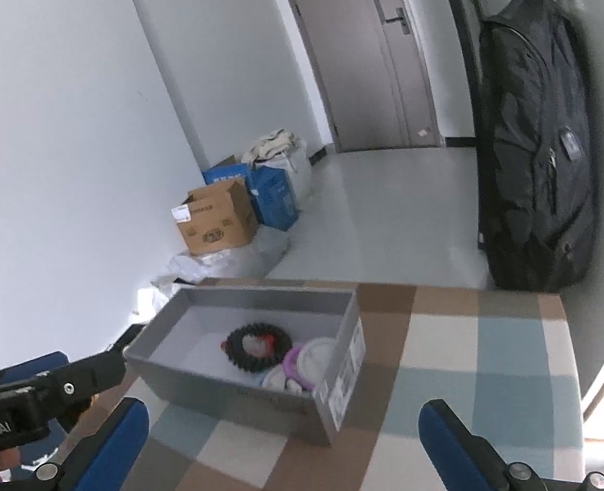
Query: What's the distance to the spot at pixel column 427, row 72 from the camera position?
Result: 75.7 inches
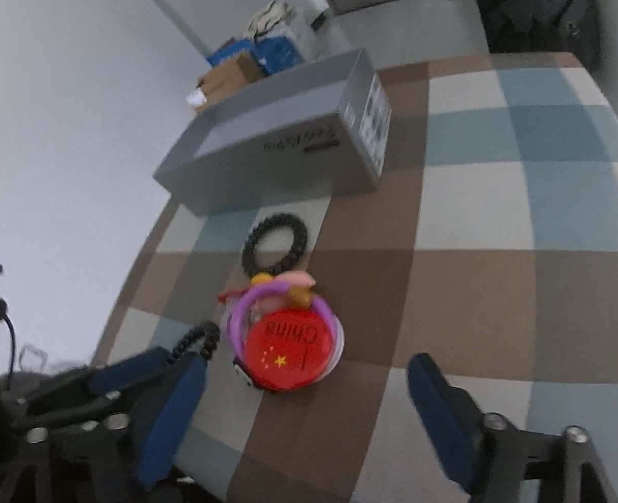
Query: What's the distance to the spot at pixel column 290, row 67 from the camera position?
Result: 48.2 inches
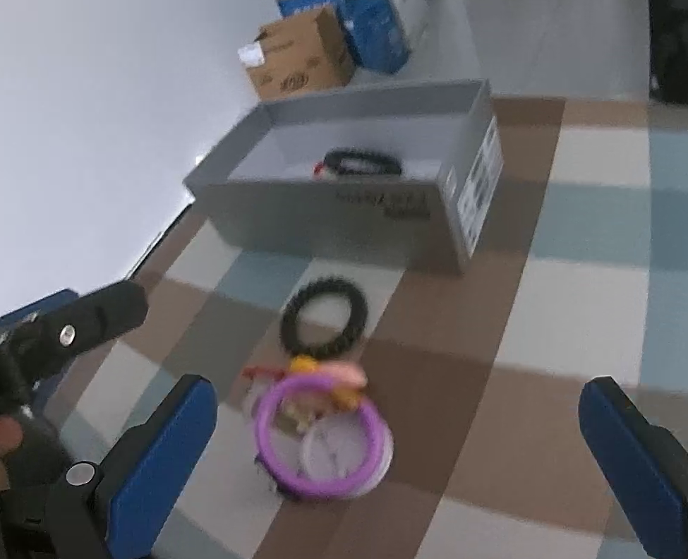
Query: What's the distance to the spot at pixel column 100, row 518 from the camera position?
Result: 2.4 inches
